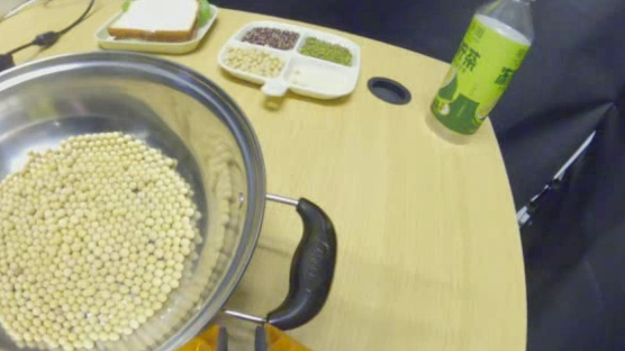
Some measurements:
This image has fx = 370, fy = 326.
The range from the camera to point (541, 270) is 0.750 m.
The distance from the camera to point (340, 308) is 0.230 m.
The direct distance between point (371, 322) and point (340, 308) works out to 0.025 m.
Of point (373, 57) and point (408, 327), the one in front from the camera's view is point (408, 327).
